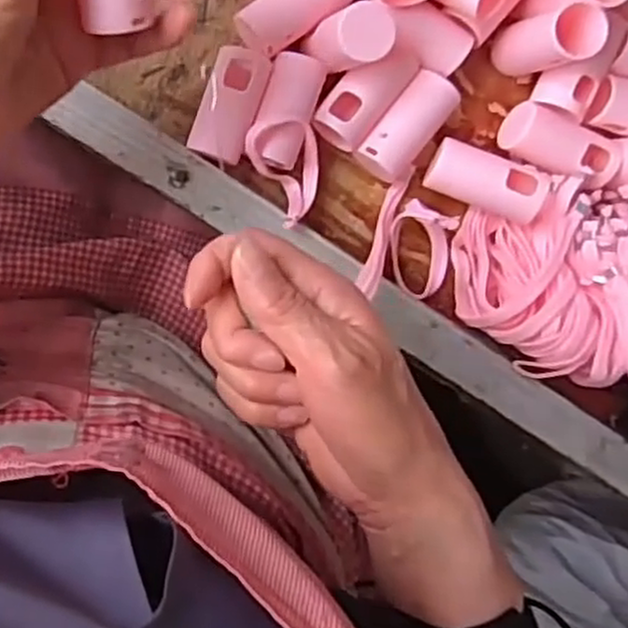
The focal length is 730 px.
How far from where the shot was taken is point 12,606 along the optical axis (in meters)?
0.188

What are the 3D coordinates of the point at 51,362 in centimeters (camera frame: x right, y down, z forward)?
(-14.7, 2.7, 39.0)

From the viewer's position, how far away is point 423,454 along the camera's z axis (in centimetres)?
29.9

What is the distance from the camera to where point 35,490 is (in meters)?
0.223

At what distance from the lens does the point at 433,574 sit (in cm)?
32.0

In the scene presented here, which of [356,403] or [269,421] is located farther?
[269,421]

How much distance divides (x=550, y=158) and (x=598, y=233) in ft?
0.166

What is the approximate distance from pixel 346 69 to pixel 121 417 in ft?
0.759

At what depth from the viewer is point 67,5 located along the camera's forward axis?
0.279 m

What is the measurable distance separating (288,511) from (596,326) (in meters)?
0.209

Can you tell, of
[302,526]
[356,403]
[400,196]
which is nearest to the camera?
[356,403]

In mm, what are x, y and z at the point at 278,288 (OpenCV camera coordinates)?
(-16, -11, 290)

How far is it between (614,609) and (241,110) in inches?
28.46

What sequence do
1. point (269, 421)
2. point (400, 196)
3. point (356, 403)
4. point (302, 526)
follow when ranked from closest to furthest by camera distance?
point (356, 403), point (269, 421), point (302, 526), point (400, 196)

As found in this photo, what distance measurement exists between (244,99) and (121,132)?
0.232ft

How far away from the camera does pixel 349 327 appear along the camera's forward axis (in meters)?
0.294

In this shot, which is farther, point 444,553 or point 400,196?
point 400,196

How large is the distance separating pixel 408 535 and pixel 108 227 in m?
0.295

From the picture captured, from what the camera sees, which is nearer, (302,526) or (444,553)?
(444,553)

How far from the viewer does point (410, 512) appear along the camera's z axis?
31.0cm

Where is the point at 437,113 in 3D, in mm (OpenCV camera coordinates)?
(66, -115, 431)

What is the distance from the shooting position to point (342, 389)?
0.934 ft

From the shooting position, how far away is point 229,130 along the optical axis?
0.399 m
